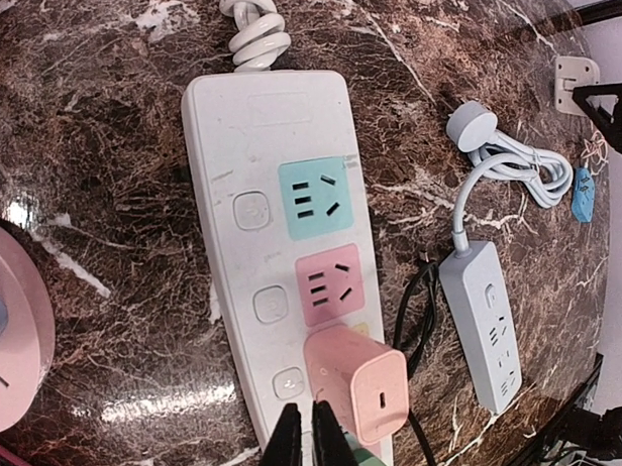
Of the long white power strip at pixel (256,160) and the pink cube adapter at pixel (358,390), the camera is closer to the pink cube adapter.
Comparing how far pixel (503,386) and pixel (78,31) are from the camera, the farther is pixel (503,386).
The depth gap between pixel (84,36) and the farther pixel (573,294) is 260 millimetres.
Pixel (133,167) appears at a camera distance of 145 millimetres.
